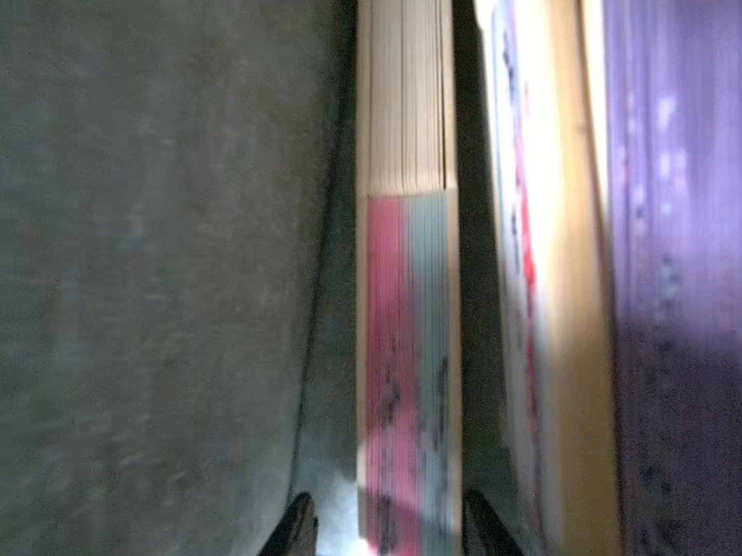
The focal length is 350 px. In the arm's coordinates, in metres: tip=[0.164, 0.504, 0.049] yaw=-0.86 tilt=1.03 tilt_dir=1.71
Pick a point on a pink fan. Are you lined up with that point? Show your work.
Pink fan: at (407, 336)
Where the gripper would land if it went straight down: (379, 503)
Gap right in the image ≈ 0.007 m
Gap up in the image ≈ 0.043 m
Image right, in the arm's axes = (cos(yaw), sin(yaw)) = (cos(-0.86), sin(-0.86)) = (0.652, -0.758)
Image up, in the arm's axes = (-sin(yaw), cos(yaw)) = (0.758, 0.652)
Move = gap right * image right + gap up * image up = 0.007 * (0.652, -0.758) + 0.043 * (0.758, 0.652) = (0.037, 0.023) m
New position = tip + move = (0.164, 0.504) + (0.037, 0.023) = (0.201, 0.527) m
Length of the move = sqrt(0.037^2 + 0.023^2) = 0.044 m
Lined up (within 0.02 m)? 0.044 >= 0.02, so no
